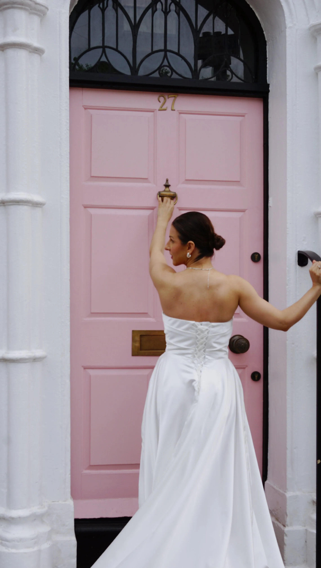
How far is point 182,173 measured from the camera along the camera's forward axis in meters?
3.35

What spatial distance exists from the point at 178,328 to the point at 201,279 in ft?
0.84

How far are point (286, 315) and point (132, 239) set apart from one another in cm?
109

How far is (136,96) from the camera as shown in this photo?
3311mm

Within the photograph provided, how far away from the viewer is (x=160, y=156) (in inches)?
131

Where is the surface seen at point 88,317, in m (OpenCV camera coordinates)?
(-0.43, 0.20, 3.28)

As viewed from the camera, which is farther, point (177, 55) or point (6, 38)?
point (177, 55)

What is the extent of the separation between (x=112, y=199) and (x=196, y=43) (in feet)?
3.62

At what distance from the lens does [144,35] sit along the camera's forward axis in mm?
3342

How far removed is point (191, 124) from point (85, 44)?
78 centimetres

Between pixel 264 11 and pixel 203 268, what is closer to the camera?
pixel 203 268

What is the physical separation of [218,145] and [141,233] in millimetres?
724

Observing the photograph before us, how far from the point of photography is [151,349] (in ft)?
10.9

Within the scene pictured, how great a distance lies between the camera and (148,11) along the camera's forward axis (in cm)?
333

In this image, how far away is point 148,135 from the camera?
10.9 ft

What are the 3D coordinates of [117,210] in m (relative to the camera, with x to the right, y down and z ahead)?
(-0.25, -0.44, 3.28)

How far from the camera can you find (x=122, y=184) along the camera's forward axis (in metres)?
3.29

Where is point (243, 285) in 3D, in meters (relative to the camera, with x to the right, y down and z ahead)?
(0.39, 0.01, 2.62)

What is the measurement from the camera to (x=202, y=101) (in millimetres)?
3381

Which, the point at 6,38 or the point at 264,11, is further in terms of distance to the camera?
the point at 264,11

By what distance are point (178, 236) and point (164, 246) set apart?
320mm
